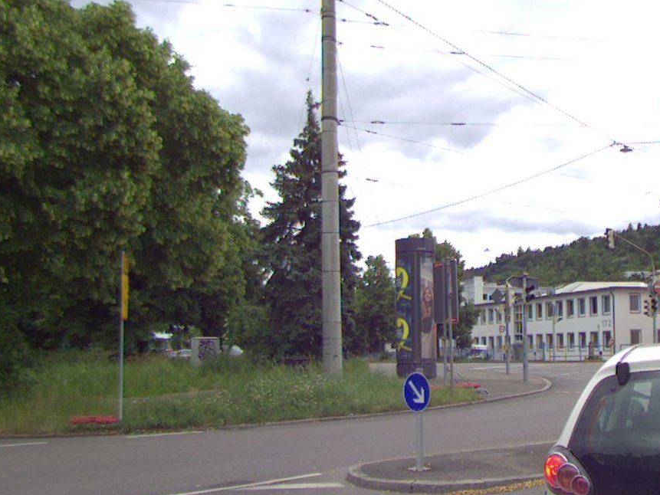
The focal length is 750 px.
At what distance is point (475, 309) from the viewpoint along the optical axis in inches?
3068

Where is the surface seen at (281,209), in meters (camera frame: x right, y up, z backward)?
(-1.87, 1.44, -32.02)

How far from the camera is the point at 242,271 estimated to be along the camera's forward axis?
45903mm

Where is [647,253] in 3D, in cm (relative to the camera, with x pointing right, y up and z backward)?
(1562, -20, -3549)

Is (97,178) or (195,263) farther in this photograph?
(195,263)

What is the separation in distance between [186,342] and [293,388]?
15.6 meters

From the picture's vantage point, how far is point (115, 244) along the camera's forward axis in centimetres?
1893

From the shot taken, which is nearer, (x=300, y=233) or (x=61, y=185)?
(x=61, y=185)

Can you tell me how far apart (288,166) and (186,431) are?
20.4 m

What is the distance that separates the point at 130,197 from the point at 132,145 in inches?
45.9

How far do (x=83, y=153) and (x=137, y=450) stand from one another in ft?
30.7

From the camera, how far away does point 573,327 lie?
7335 cm

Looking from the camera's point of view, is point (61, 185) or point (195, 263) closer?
point (61, 185)

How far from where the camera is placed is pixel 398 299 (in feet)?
87.2

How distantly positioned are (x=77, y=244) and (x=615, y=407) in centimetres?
1575

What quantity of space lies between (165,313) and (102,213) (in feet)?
68.7

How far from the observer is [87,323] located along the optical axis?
38.0 m

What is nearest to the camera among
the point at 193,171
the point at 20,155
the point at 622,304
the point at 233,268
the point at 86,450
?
the point at 86,450

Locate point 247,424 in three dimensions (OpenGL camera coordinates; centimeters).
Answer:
(-160, -335, -1503)

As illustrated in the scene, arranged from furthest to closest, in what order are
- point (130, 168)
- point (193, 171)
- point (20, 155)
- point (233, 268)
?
point (233, 268)
point (193, 171)
point (130, 168)
point (20, 155)

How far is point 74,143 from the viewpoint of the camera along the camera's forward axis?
1664 cm

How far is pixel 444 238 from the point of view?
3030 inches

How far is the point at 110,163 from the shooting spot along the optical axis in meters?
16.7
